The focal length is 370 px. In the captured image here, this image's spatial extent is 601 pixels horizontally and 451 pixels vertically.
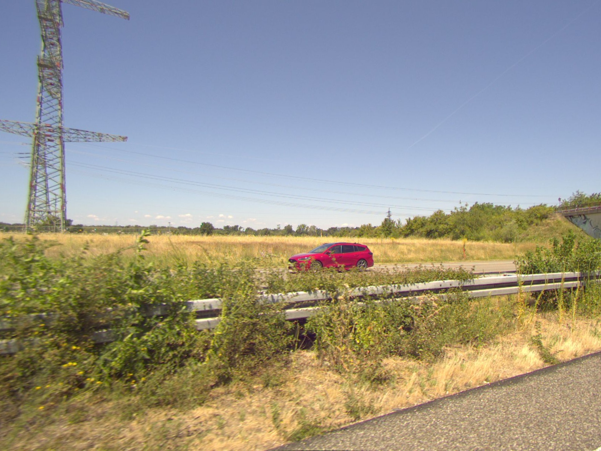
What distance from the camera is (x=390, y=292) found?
5.04 meters

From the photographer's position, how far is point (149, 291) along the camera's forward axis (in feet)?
11.5

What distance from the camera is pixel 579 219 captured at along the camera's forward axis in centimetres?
5651

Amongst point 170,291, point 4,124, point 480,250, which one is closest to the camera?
point 170,291

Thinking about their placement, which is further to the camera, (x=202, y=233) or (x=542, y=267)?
(x=202, y=233)

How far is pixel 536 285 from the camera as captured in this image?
263 inches

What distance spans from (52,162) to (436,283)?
95.2 meters

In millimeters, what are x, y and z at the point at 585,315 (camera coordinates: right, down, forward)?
(5228, 1575, 6467)

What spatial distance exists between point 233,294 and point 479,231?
72733 mm

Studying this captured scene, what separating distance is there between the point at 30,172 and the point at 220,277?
94.7 metres

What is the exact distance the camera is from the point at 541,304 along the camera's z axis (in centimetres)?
637

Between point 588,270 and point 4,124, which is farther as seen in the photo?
point 4,124

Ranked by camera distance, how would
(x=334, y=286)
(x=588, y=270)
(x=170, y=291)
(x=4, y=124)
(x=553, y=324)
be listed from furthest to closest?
(x=4, y=124), (x=588, y=270), (x=553, y=324), (x=334, y=286), (x=170, y=291)

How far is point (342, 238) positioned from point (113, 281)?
36985 millimetres

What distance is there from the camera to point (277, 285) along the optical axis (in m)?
4.40

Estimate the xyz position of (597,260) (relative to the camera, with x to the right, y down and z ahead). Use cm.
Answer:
(629, 71, 745)

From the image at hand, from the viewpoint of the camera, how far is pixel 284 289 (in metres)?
4.15

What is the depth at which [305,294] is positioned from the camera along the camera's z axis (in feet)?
14.1

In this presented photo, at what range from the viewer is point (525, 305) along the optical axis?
20.3ft

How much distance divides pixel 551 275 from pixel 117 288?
7.29m

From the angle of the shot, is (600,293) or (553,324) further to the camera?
(600,293)

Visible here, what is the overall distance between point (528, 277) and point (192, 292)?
5.98m

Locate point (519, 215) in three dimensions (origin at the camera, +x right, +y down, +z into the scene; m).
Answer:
(38.74, -1.69, 63.19)
